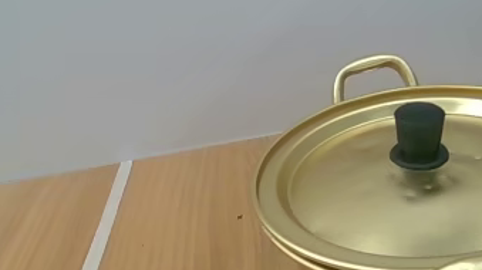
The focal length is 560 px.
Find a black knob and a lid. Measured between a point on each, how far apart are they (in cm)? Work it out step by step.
Black knob: at (420, 149), depth ≈ 26.1 cm
Lid: at (397, 184), depth ≈ 25.8 cm
Difference across the image ≈ 2.0 cm
Depth difference = 26.1 − 25.8 = 0.3 cm
Distance = √(difference across the image² + depth difference²) = √(2.0² + 0.3²) = 2.0 cm
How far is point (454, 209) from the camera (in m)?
0.237
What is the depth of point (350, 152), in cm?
30.0
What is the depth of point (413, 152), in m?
0.263
